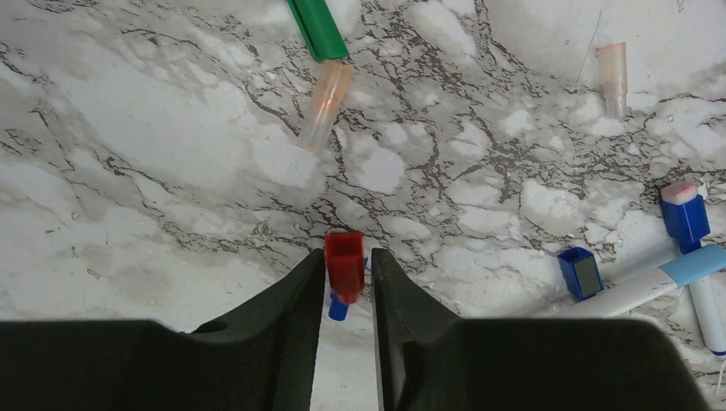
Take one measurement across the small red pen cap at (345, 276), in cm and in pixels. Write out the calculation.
Real span ≈ 3.4 cm
Edges: (342, 232), (347, 303)
Apparent span = √((347 − 342)² + (303 − 232)²) = 71 px
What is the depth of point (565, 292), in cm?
20.0
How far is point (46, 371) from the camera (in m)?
0.03
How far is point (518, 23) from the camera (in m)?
0.17
